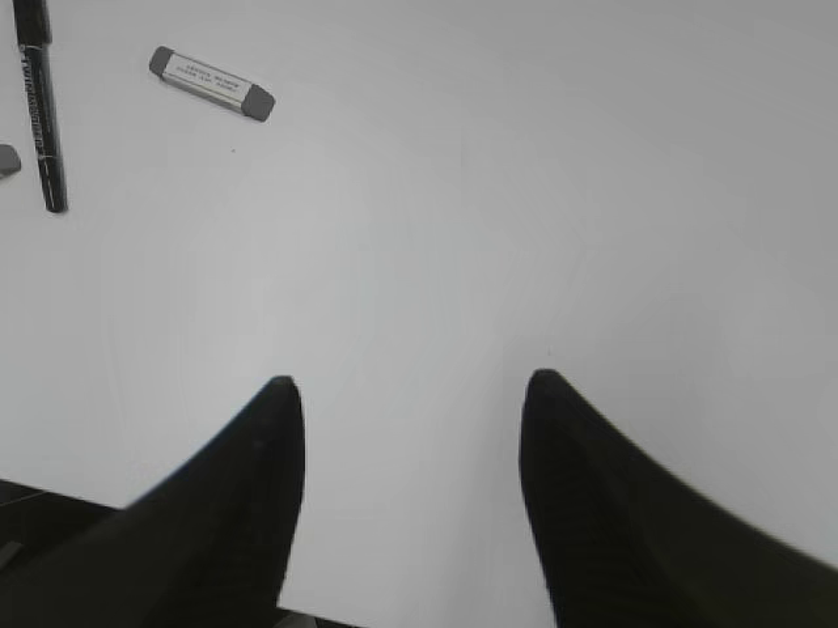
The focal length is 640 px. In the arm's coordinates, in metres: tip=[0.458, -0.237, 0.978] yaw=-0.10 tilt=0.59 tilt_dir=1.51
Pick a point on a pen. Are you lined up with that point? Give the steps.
Pen: pixel (47, 166)
Where the gripper would land: (419, 406)
Error right in the picture ~ -0.187 m
Error up in the picture ~ 0.124 m
Picture right, in the arm's axes = (cos(yaw), sin(yaw)) = (cos(-0.10), sin(-0.10)) = (0.995, -0.100)
Picture up, in the arm's axes = (-sin(yaw), cos(yaw)) = (0.100, 0.995)
Move = error right * picture right + error up * picture up = -0.187 * (0.995, -0.100) + 0.124 * (0.100, 0.995) = (-0.174, 0.142) m
Goal = tip + move = (0.458, -0.237) + (-0.174, 0.142) = (0.284, -0.095) m
Distance to move = sqrt((-0.174)**2 + 0.142**2) = 0.225 m
Lined up (within 0.02 m)? 0.225 >= 0.02, so no
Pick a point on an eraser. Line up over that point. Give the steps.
Eraser: pixel (228, 90)
Where the gripper would land: (419, 406)
Error right in the picture ~ -0.097 m
Error up in the picture ~ 0.164 m
Picture right, in the arm's axes = (cos(yaw), sin(yaw)) = (cos(-0.10), sin(-0.10)) = (0.995, -0.100)
Picture up, in the arm's axes = (-sin(yaw), cos(yaw)) = (0.100, 0.995)
Move = error right * picture right + error up * picture up = -0.097 * (0.995, -0.100) + 0.164 * (0.100, 0.995) = (-0.080, 0.173) m
Goal = tip + move = (0.458, -0.237) + (-0.080, 0.173) = (0.378, -0.064) m
Distance to move = sqrt((-0.080)**2 + 0.173**2) = 0.191 m
Lined up to begin with (within 0.02 m)? 0.191 >= 0.02, so no
